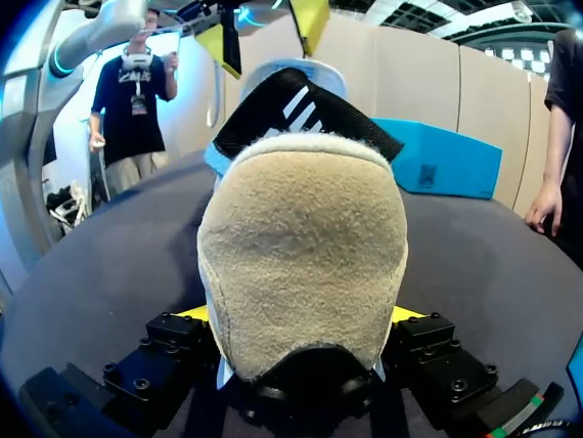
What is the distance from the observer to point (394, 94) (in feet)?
4.849

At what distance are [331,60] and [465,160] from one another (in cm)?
152.1

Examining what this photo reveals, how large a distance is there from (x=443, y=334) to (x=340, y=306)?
1.86 inches

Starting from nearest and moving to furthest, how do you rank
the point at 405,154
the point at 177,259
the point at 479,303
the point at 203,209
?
the point at 479,303 → the point at 177,259 → the point at 203,209 → the point at 405,154

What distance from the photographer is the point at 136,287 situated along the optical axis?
0.502 feet

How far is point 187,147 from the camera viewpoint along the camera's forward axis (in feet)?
6.065

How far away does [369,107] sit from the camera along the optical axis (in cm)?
157.9

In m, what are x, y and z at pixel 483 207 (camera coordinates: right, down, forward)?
(0.421, -0.030, 0.335)

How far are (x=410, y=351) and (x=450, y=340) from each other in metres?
0.019

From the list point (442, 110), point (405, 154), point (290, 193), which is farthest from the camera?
point (442, 110)

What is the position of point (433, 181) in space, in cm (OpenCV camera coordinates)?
(28.6, -7.8, 36.5)

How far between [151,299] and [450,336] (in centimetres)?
20.0

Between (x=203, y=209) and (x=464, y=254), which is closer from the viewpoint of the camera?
(x=464, y=254)

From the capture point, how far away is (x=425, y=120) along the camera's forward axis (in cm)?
148.7

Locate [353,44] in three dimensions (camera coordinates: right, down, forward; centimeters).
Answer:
(48.5, -144.9, 129.1)

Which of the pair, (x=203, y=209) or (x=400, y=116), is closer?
(x=203, y=209)

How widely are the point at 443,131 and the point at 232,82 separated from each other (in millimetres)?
1875

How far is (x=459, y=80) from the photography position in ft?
3.870

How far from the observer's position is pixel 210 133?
5.987ft

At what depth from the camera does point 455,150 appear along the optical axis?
1.092 feet

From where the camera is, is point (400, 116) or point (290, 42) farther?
point (400, 116)

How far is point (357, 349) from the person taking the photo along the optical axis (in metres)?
0.059
